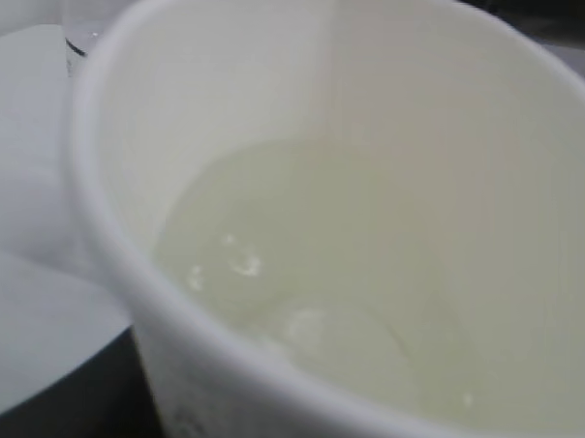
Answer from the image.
### Tell me how far into the scene point (20,171) sits, measured from the camera. [centimeters] No need to be exact.
28 centimetres.

### Going by depth from the camera, is point (19,260) the nearer one relative to point (38,171)?
Yes.

### Checking: how far is point (59,332) from my camera right now? [centimeters] No need to be exact.
21 centimetres.

### I want to know how far point (28,277) is from the camera. [centimeters] No need to be exact.
22 centimetres.

### How much distance lies between point (38,171) and point (20,171), point to point? [centimeters] No need to be exact.
1 centimetre.

### What distance separates point (5,102) from the camera? [centimeters] No need to be exact.
33 centimetres.

### Give me the depth of point (29,69). [centimeters] No need to be exact.
37 centimetres.

